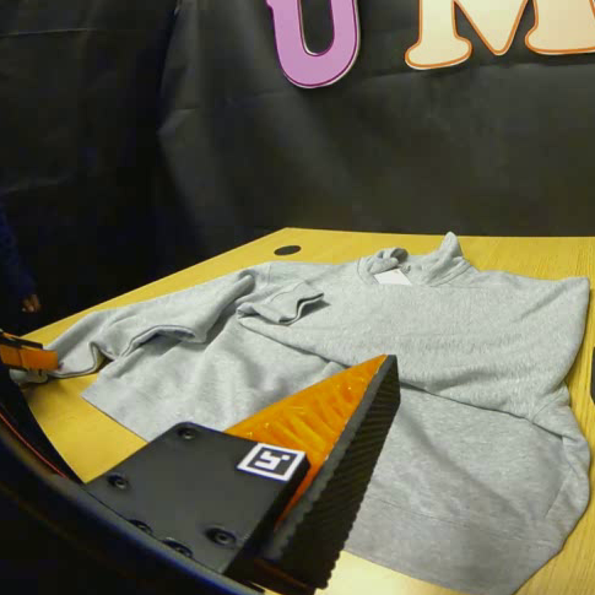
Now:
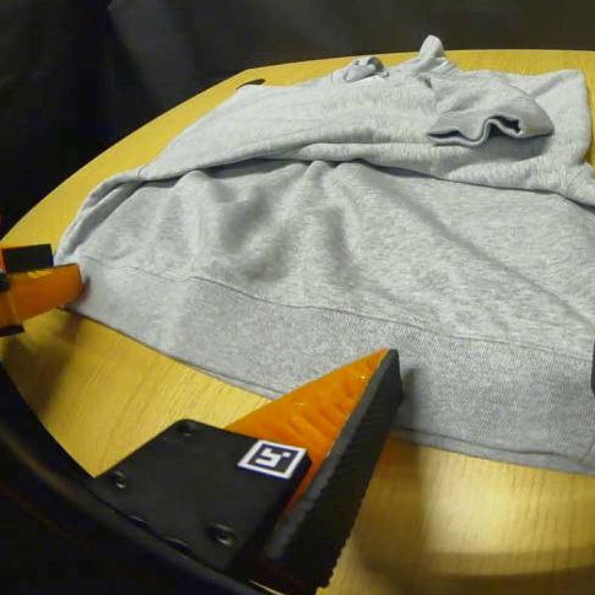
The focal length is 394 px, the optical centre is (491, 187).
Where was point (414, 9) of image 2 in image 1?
[440, 190]
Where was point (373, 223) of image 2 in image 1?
hidden
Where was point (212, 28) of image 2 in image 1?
[257, 178]
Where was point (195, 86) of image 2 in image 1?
[239, 234]
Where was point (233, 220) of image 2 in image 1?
[260, 401]
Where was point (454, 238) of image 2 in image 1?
[432, 451]
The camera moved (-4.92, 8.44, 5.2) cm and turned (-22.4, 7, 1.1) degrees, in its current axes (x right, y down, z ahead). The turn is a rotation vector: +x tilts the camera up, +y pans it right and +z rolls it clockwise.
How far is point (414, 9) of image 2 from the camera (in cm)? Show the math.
In image 1: (440, 190)
Lens distortion: too large to triangulate
Depth by eye ≈ 62.1 cm
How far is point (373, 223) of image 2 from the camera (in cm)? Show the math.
In image 1: hidden, so can't triangulate
Depth by eye ≈ 24.4 cm
